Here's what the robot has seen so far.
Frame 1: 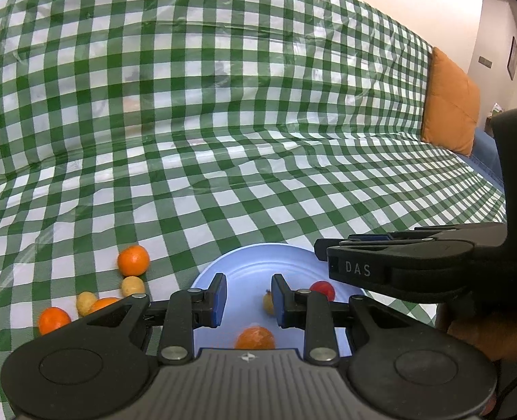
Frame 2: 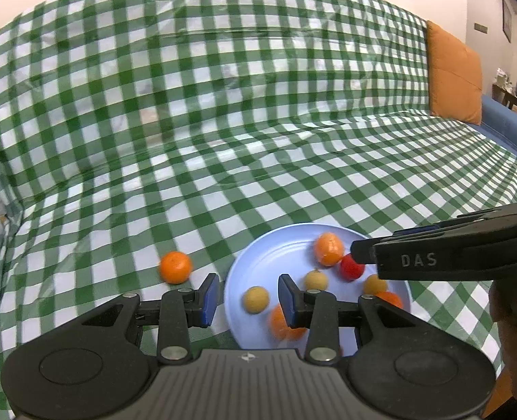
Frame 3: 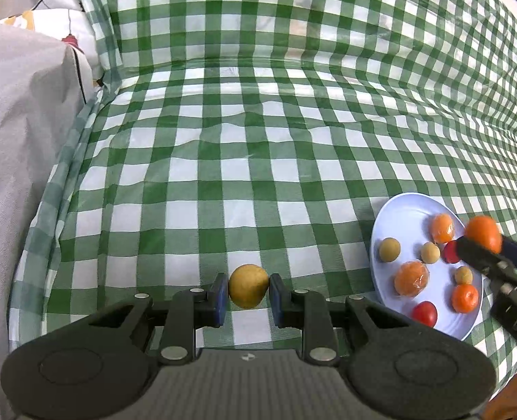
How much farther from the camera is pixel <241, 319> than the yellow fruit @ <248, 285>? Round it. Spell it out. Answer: three inches
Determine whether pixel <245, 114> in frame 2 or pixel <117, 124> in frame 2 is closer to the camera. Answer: pixel <117, 124> in frame 2
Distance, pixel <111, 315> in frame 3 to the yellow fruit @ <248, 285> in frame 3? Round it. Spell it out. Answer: three inches
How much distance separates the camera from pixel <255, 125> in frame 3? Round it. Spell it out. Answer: thirteen inches
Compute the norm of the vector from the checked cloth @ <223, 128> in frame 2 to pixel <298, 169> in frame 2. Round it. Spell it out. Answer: eight inches
